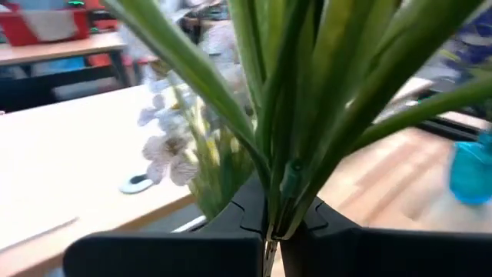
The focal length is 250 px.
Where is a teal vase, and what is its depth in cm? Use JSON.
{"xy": [470, 172], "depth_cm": 40.3}
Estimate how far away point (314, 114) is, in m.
0.07
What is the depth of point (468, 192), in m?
0.42
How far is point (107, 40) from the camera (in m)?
1.99
